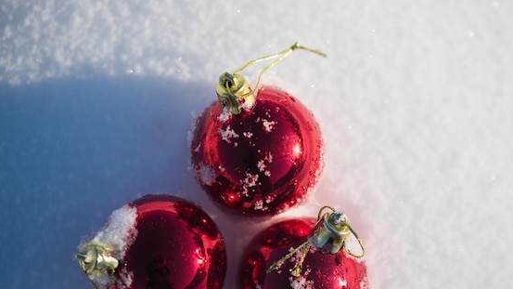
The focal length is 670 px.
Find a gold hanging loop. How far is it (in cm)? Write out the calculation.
Pixel: (239, 85)
Edge pixels: (219, 101), (302, 45)
Span in pixels = √((302 - 219)² + (101 - 45)²) = 100 px
Physical span ≈ 4.3 cm
Distance = focal length · physical span / span in pixels = 670 · 4.3 / 100 = 28.8 cm
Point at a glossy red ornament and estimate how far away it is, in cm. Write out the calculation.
Pixel: (256, 148)
Edge pixels: (221, 77), (286, 207)
Span in pixels = √((286 - 221)² + (207 - 77)²) = 145 px
Physical span ≈ 6.6 cm
Distance = focal length · physical span / span in pixels = 670 · 6.6 / 145 = 30.5 cm
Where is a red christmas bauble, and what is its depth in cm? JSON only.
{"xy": [160, 262], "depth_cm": 29.8}
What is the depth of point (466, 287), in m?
0.369
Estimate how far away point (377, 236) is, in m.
0.365
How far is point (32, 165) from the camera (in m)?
0.356
